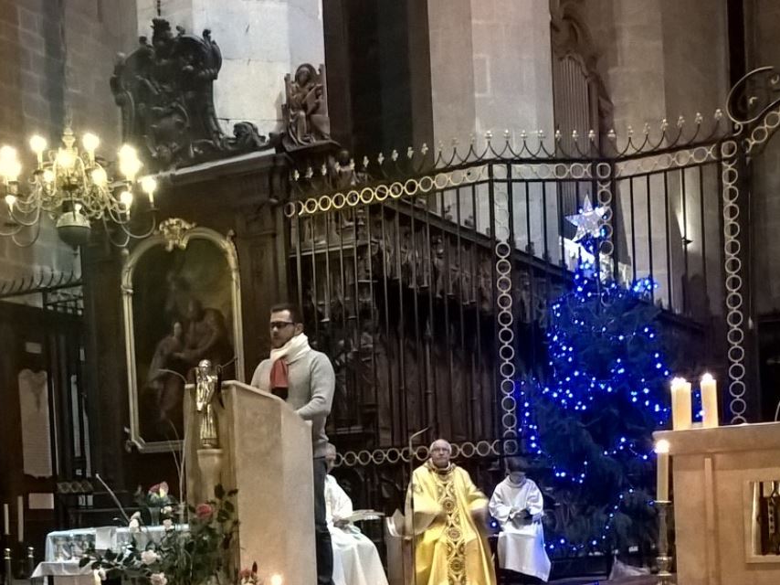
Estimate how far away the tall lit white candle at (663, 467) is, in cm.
672.3
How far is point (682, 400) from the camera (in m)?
6.754
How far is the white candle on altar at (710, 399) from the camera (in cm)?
668.4
